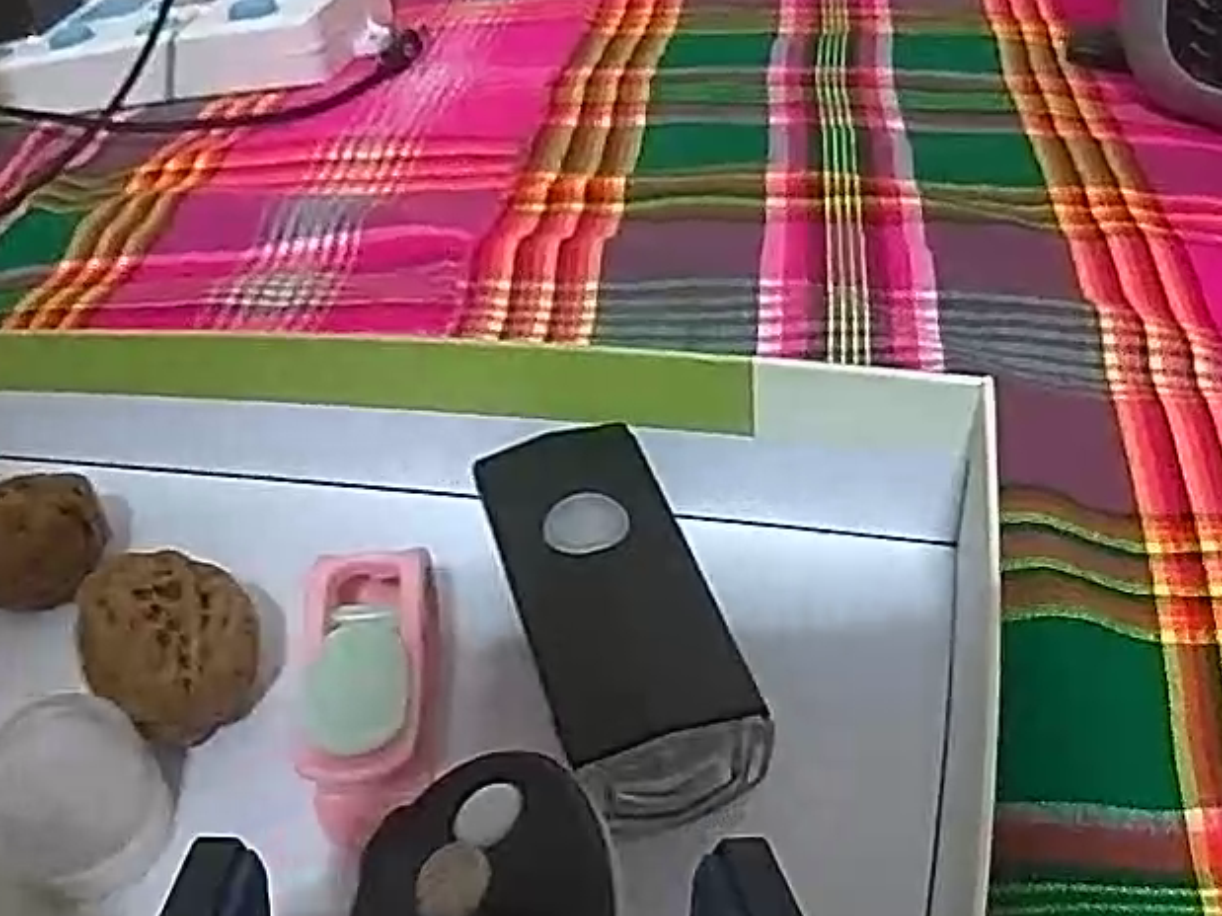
Were the walnut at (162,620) and the round button at (579,522) swapped, would the camera then see the walnut to the left or right of the round button at (579,522)? Right
Measured horizontally, which is nearer the right border of the photo: the round button at (579,522) or the walnut? The round button
